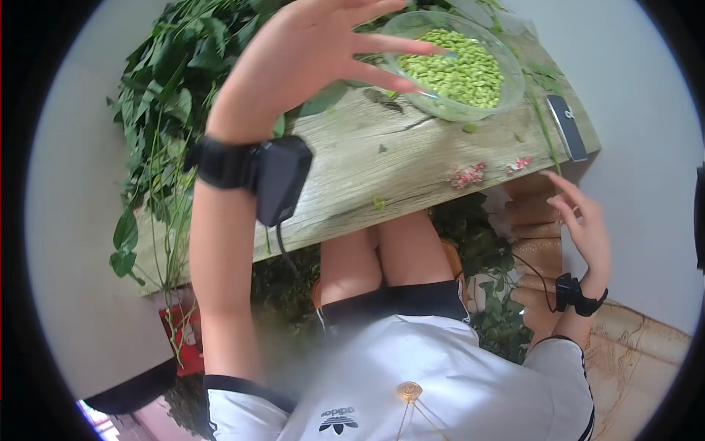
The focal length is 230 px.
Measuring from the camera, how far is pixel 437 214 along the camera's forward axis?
3.483 feet

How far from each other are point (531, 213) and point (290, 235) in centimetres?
93.1

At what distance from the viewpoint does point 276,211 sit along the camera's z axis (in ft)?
0.511

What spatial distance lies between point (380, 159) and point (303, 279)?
0.785 m

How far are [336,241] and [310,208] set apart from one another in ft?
0.596

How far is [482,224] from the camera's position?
40.28 inches

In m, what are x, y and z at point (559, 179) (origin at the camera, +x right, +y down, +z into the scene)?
(0.264, -0.054, 0.225)

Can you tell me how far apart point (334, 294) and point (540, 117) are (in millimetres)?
566

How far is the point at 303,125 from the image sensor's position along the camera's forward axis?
0.321 m

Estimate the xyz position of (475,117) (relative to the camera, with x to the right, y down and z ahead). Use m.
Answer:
(0.173, -0.164, 0.307)

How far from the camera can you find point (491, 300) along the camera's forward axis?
39.11 inches

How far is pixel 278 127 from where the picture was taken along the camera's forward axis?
0.996ft

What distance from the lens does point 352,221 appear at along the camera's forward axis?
305 millimetres

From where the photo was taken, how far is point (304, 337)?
2.909 ft

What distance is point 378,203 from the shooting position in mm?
302

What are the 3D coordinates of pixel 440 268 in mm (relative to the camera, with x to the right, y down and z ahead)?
(163, 112, 486)
